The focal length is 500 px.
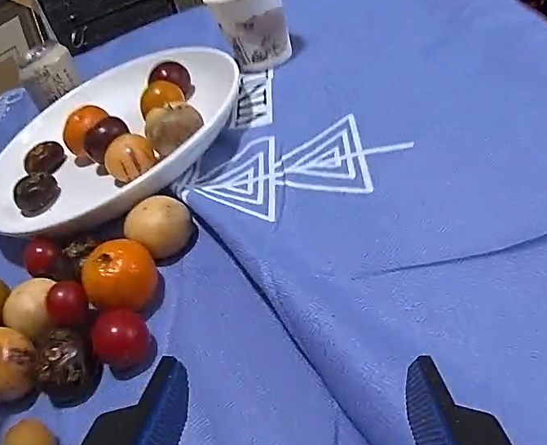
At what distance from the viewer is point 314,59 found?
1.449 ft

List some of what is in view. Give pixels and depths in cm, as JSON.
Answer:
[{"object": "plate", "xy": [2, 215], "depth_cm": 37.6}]

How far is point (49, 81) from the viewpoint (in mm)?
494

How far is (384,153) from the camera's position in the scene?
1.015 feet

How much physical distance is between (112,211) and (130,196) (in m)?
0.016

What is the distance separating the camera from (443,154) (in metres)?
0.291

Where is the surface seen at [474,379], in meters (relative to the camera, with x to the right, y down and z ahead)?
(0.082, 0.064, 0.187)

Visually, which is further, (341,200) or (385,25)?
(385,25)

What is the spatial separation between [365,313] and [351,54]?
0.278 m

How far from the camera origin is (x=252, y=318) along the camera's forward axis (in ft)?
0.823

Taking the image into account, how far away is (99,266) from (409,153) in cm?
19.5

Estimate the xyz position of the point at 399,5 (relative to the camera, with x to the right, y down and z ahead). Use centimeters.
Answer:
(12.8, -22.6, 47.5)

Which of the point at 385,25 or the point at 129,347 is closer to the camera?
the point at 129,347

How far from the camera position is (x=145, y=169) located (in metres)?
0.358

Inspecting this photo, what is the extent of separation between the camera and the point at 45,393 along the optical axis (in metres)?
0.256

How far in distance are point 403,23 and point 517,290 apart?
1.049 feet

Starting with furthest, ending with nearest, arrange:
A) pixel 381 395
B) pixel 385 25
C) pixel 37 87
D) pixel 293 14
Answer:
pixel 293 14, pixel 37 87, pixel 385 25, pixel 381 395

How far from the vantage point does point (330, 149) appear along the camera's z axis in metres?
0.330
